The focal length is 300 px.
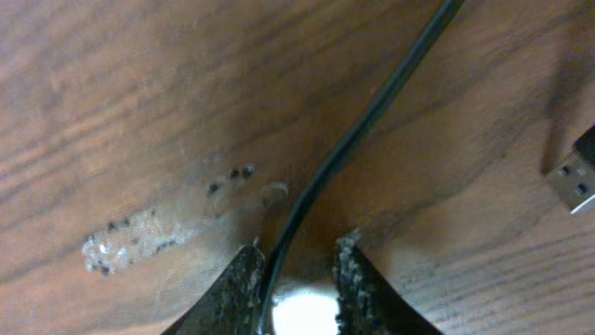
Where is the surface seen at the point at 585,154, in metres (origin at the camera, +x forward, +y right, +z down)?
(0.081, 0.078, -0.003)

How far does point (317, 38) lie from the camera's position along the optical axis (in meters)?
0.09

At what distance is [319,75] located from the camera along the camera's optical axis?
92 mm

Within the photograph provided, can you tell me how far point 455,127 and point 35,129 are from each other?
5.59 inches

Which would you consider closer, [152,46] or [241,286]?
[241,286]

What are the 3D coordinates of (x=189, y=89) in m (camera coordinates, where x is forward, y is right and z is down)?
(0.098, -0.034, -0.025)

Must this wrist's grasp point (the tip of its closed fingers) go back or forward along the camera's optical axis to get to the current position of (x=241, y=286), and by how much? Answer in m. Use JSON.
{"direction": "back", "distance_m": 0.019}

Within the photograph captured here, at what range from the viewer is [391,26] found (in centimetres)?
8.8

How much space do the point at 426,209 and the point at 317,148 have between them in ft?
0.13

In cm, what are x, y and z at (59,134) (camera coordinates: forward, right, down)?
(10.6, -8.4, -1.1)

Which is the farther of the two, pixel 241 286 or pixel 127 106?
pixel 127 106

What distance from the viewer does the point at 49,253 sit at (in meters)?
0.11

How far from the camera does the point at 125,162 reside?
0.342ft

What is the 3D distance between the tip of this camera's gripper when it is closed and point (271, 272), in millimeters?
11

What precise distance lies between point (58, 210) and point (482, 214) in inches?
5.74

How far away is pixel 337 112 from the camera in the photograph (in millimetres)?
93

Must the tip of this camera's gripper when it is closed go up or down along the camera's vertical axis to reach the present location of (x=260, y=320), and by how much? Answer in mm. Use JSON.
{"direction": "down", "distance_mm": 18}

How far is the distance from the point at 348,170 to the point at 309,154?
0.01 m

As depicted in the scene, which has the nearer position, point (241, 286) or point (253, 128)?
point (241, 286)

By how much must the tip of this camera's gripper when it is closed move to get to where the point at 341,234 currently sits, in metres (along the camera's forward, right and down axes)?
(0.003, 0.015, -0.013)

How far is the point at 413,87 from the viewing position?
0.09 meters

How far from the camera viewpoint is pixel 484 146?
8.8cm

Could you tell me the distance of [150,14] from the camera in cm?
9.7

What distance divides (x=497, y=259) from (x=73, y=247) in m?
0.15

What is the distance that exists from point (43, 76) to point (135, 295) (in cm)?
8.4
